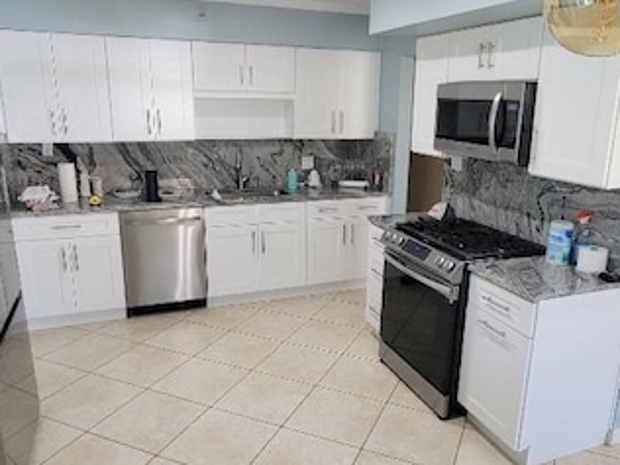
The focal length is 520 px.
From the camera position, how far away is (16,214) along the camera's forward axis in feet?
12.6

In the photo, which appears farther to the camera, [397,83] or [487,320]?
[397,83]

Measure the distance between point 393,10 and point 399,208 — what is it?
1.83 m

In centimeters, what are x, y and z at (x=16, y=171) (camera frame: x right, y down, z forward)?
(-231, -48, 425)

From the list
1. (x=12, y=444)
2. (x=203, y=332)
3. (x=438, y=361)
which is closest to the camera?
(x=12, y=444)

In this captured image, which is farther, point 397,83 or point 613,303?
point 397,83

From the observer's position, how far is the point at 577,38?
113 cm

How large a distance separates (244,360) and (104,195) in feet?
6.35

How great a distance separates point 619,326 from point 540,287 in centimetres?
52

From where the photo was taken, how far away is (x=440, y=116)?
323 cm

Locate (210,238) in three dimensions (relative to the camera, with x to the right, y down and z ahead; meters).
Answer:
(-0.80, 0.05, 4.27)

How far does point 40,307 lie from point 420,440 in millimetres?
2926

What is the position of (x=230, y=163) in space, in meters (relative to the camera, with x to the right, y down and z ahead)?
(-0.71, -0.62, 4.79)

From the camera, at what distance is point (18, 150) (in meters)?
4.22

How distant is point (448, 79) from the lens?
3.22 m

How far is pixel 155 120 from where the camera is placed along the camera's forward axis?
425 cm

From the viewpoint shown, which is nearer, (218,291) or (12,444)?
(12,444)

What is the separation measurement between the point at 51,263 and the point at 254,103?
2113 millimetres

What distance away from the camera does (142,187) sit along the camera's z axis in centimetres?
452

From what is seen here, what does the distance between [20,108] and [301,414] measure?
2.98 meters

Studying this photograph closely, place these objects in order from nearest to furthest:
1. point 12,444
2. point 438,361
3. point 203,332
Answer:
1. point 12,444
2. point 438,361
3. point 203,332

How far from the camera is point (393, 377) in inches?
131

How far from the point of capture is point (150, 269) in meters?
4.18
